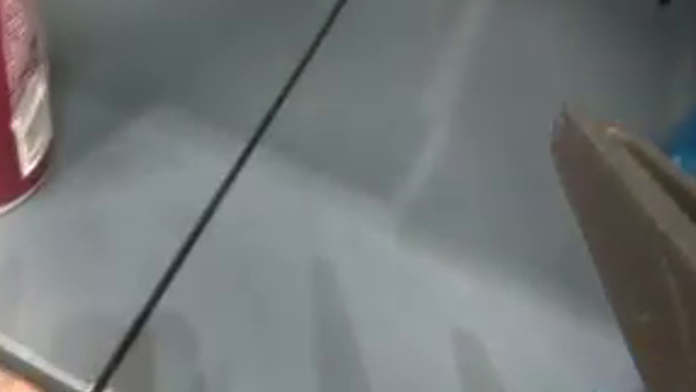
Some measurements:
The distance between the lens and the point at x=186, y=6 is 372 mm.
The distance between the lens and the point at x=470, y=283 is 318 mm.
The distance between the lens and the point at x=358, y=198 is 329 mm.
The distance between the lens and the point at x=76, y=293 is 270 mm.
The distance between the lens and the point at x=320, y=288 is 299 mm.
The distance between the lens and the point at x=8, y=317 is 257 mm.
